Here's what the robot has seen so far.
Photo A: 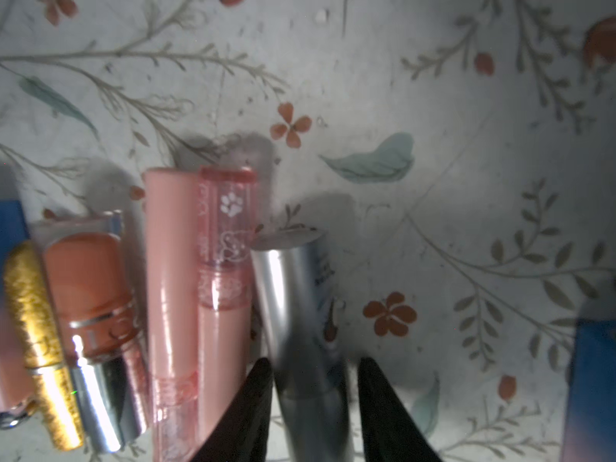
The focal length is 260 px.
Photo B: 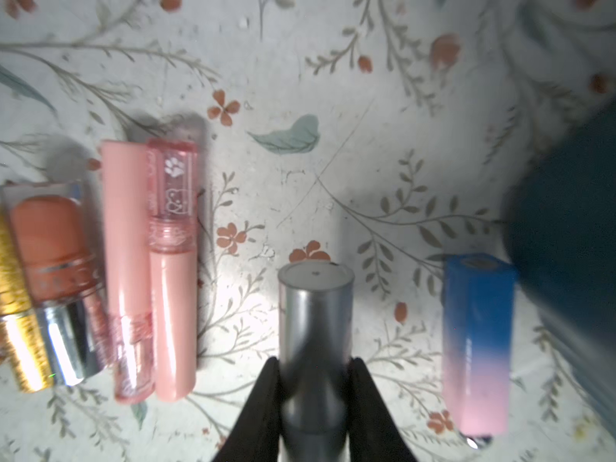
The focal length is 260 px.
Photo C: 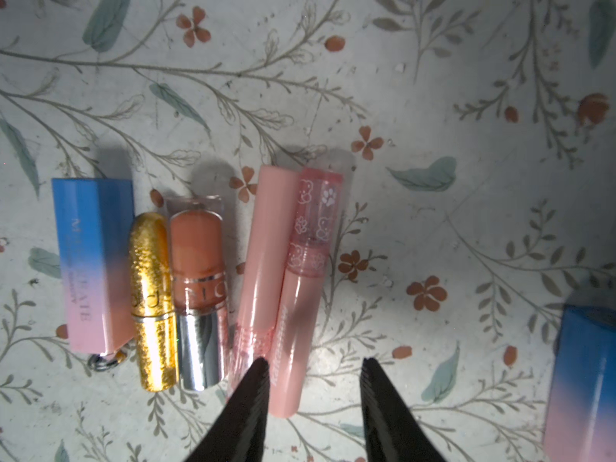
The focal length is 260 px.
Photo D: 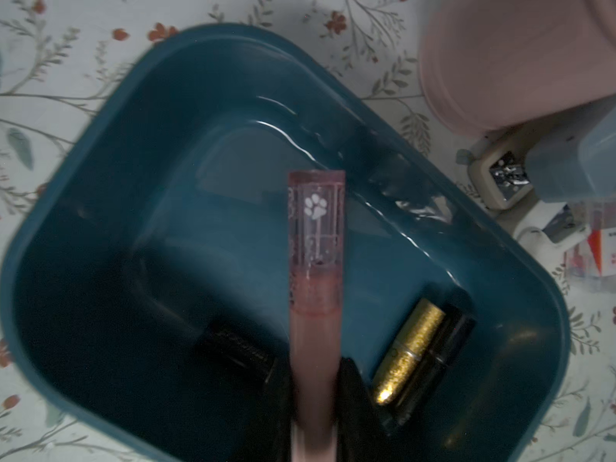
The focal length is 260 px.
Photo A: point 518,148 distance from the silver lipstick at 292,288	7.6 centimetres
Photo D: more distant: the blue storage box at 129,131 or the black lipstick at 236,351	The black lipstick
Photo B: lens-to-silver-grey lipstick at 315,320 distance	7.6 centimetres
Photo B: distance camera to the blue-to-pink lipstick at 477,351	10.0 centimetres
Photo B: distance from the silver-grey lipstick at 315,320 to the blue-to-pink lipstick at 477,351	7.2 centimetres
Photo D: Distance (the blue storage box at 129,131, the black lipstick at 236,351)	12.0 centimetres
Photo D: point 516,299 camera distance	15.2 centimetres
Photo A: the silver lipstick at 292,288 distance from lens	7.3 centimetres
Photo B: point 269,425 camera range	7.1 centimetres
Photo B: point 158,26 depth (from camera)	9.9 centimetres
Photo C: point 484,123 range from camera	10.1 centimetres
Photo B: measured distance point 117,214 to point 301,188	7.0 centimetres
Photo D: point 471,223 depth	12.8 centimetres
